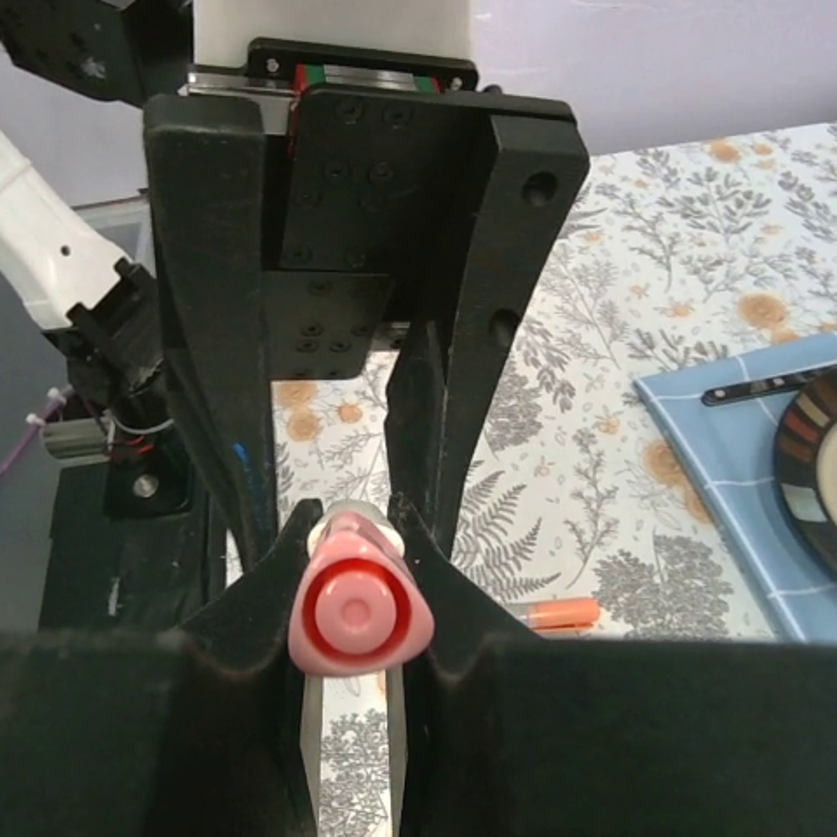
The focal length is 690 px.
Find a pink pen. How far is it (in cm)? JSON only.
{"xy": [360, 619], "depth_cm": 8.2}
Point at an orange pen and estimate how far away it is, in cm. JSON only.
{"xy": [562, 614], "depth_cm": 43.4}
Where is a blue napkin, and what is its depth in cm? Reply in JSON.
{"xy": [721, 443], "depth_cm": 50.6}
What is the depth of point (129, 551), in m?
0.52
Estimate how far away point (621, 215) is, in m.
0.67
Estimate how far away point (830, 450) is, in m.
0.48
